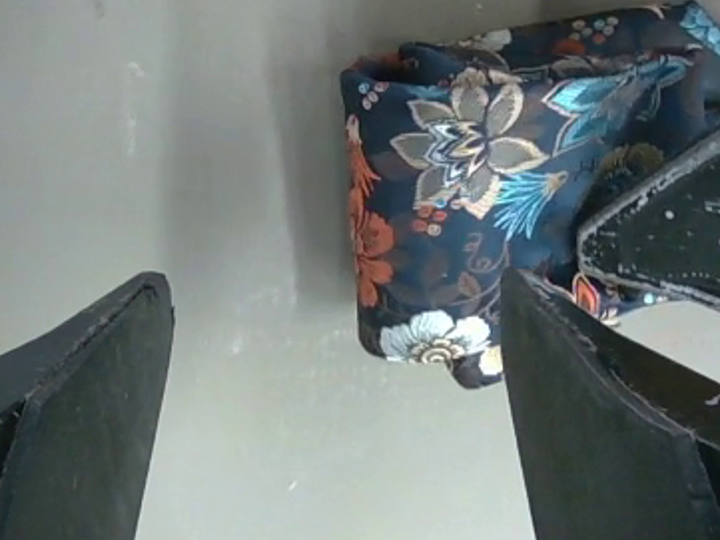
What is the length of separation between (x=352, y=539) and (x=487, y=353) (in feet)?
0.276

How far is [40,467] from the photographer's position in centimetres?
8.7

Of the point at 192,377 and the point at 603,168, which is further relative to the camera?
the point at 192,377

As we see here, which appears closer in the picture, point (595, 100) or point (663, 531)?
point (663, 531)

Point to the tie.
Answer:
(497, 170)

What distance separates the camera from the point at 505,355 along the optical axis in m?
0.148

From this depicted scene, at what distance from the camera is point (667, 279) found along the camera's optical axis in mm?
183

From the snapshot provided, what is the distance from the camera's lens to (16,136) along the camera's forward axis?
7.09 inches

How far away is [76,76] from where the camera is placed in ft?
0.594

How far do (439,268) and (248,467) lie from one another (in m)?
0.088

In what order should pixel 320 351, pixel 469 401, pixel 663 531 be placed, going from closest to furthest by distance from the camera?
pixel 663 531, pixel 320 351, pixel 469 401

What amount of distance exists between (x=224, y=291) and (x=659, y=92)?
121mm

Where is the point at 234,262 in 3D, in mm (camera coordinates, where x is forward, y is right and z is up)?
(207, -34, 2)

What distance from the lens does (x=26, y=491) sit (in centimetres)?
8.4

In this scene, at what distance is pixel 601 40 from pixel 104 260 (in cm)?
14.9

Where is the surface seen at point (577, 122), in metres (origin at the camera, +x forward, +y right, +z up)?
(0.174, 0.049, 0.033)

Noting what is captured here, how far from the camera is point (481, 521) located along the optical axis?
26.0cm

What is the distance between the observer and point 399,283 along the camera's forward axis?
184mm
